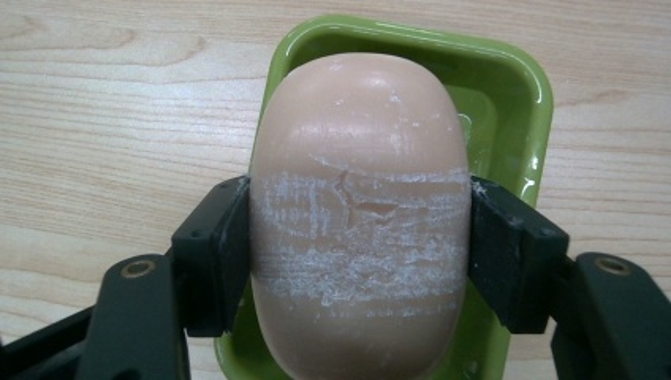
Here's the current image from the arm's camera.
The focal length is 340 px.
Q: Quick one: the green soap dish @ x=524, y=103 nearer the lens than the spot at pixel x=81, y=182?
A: Yes.
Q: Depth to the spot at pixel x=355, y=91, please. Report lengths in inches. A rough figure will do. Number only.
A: 3
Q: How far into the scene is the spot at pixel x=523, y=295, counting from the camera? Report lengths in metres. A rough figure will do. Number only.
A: 0.07
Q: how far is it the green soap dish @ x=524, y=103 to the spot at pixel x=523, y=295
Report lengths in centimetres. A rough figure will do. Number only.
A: 6
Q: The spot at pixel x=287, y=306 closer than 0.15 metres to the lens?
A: Yes.
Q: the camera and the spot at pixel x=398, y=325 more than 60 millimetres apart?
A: Yes.
